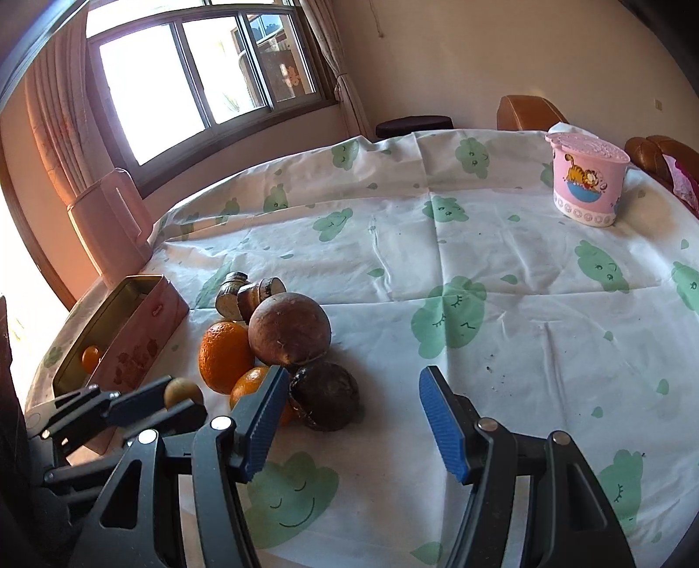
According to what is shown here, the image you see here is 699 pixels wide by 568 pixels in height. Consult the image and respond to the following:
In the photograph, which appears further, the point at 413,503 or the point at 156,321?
the point at 156,321

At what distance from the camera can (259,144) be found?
54.05 inches

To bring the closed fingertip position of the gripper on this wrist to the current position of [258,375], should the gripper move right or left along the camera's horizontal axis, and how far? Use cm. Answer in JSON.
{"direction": "left", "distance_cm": 5.0}

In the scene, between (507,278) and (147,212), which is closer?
(507,278)

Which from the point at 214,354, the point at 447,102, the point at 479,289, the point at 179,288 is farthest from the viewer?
the point at 447,102

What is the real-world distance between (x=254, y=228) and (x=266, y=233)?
3.8 cm

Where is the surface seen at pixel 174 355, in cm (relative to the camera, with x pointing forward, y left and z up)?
(20.3, 16.4, -4.9)

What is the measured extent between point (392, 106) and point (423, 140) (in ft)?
7.26

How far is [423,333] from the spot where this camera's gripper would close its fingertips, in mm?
55

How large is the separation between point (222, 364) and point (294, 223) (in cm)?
22.6

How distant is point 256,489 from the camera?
0.367 ft

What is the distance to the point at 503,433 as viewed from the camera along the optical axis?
0.216 ft

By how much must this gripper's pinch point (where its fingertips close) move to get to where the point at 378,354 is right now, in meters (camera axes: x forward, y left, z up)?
(0.029, -0.014, 0.005)

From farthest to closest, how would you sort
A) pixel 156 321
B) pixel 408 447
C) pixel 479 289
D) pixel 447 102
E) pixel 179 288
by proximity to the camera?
pixel 447 102 > pixel 179 288 > pixel 156 321 > pixel 479 289 > pixel 408 447

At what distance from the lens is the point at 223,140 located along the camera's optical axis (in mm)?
1161

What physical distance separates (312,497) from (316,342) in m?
0.08

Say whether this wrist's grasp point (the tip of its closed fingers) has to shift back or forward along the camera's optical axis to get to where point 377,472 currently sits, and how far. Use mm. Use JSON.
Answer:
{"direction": "back", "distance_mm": 20}

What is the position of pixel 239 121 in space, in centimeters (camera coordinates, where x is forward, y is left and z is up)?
(124.9, 68.6, 109.0)

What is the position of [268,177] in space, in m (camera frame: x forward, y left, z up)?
(0.376, 0.132, 0.194)

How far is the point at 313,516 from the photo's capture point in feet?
0.32

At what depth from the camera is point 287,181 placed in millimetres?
365

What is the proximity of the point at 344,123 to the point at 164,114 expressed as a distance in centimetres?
152.3

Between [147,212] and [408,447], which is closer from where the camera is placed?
[408,447]

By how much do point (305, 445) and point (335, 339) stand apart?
7.2 cm

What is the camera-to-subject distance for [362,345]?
6.55 inches

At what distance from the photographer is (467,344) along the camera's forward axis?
14.6 cm

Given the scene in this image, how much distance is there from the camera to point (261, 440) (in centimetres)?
7.7
